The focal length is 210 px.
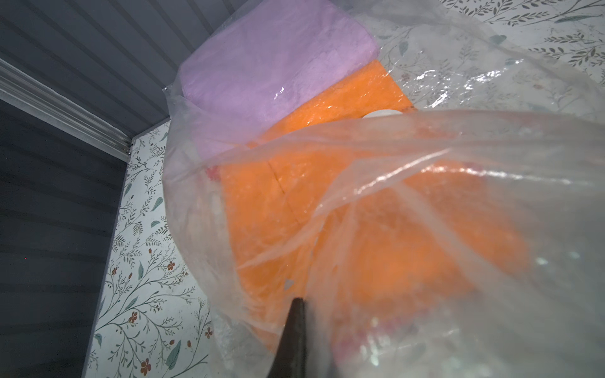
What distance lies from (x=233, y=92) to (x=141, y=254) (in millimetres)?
320

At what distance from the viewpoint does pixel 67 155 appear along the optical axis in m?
0.47

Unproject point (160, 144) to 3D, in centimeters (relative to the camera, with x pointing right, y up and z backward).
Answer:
(-32.5, 9.4, -48.5)

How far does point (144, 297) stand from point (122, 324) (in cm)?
4.9

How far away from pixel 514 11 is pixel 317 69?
0.29 m

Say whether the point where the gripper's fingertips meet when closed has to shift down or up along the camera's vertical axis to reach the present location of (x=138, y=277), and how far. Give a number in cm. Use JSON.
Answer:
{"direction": "down", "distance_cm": 9.3}

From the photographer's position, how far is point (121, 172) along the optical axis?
0.57 meters

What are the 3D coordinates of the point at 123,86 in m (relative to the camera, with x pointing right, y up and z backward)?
(-0.396, 0.212, -0.469)

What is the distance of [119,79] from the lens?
0.46 metres

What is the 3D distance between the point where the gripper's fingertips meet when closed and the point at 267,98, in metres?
0.23

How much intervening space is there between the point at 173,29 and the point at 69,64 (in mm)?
217

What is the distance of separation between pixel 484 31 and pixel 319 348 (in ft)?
1.40

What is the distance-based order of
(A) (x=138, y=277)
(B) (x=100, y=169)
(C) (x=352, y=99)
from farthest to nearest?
(B) (x=100, y=169)
(A) (x=138, y=277)
(C) (x=352, y=99)

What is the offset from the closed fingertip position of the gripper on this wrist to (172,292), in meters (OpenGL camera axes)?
(-0.201, -0.100, -0.231)

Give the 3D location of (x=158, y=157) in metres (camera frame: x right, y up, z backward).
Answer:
(-0.320, 0.063, -0.470)

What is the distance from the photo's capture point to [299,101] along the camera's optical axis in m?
0.25

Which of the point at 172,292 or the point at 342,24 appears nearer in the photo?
the point at 342,24

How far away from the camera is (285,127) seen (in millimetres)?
241

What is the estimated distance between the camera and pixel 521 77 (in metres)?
0.26

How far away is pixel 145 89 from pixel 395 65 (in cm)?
53.3

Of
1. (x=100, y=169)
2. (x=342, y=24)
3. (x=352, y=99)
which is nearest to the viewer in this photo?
(x=352, y=99)

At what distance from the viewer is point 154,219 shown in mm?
400

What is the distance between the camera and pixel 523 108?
0.24m

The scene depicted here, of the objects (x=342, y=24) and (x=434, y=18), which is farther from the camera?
(x=434, y=18)

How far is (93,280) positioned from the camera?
434 millimetres

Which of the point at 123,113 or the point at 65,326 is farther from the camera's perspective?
the point at 123,113

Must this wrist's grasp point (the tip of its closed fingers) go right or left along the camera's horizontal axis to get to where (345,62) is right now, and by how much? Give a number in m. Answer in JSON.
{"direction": "right", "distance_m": 0.050}
